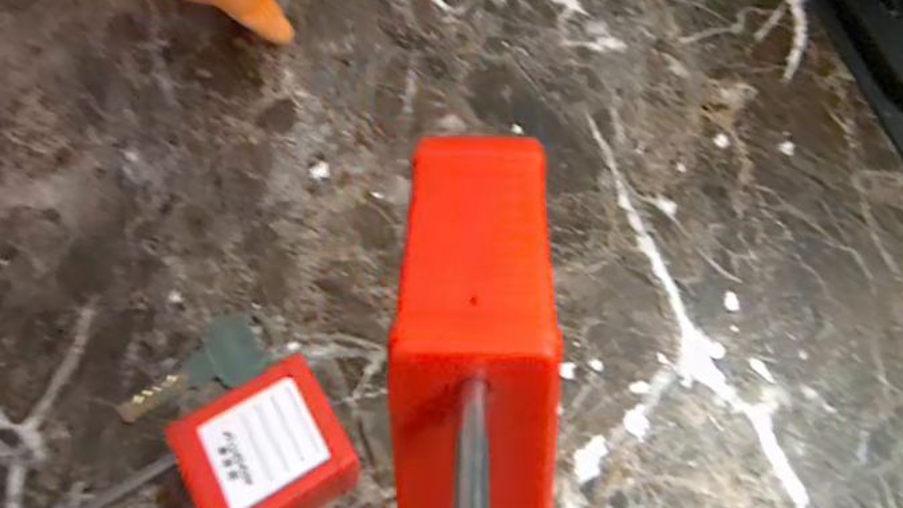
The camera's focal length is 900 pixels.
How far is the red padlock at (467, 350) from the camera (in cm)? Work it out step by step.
Physical size ≈ 2.0 cm
Opposite edges: (389, 350), (562, 350)
Size in pixels = 562 - 389 = 173 px
Depth = focal length * physical size / size in pixels = 900 * 2.0 / 173 = 10.4 cm
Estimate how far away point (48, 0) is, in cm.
38.4
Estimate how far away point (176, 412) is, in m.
0.289
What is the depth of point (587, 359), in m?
0.307
